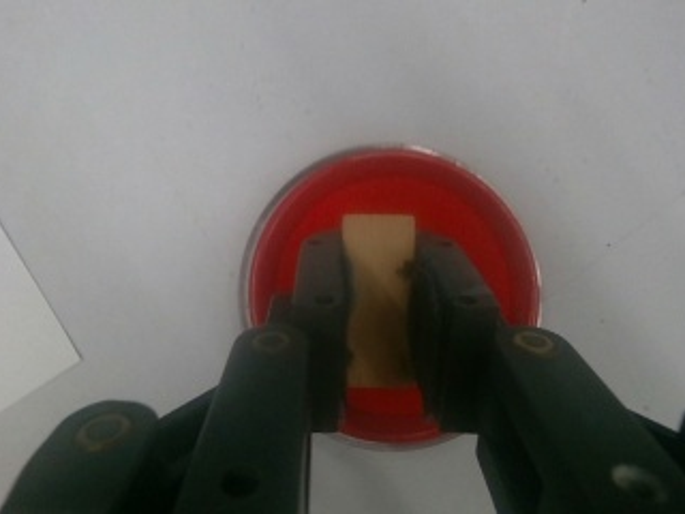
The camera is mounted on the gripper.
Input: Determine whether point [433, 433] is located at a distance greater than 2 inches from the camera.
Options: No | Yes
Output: Yes
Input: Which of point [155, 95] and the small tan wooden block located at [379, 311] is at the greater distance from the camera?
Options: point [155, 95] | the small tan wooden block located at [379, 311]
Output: point [155, 95]
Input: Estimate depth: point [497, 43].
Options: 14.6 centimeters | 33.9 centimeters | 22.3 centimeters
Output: 14.6 centimeters
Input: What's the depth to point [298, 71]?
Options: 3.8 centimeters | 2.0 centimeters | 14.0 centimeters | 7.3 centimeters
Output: 14.0 centimeters
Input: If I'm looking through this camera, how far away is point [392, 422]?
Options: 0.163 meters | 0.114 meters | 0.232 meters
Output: 0.114 meters
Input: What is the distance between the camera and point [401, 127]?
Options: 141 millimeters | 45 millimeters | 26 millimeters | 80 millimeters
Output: 141 millimeters
